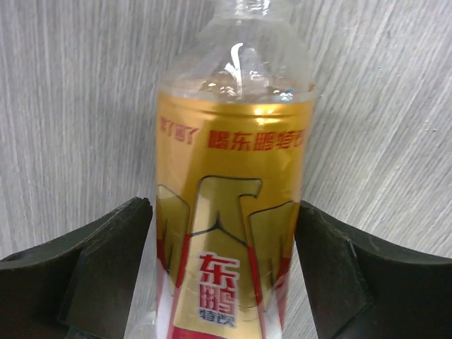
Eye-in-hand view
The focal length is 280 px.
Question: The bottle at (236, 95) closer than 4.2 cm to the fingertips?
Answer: No.

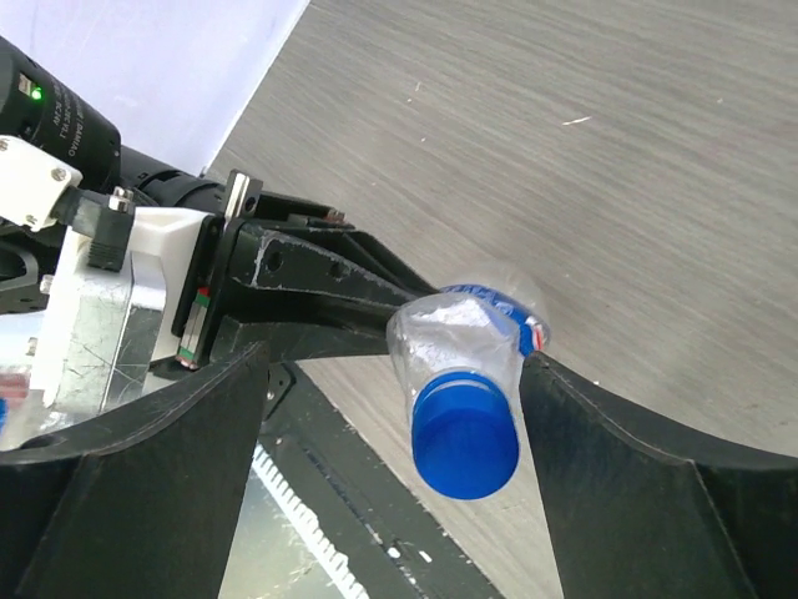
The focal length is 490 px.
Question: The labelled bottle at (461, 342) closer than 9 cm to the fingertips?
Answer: Yes.

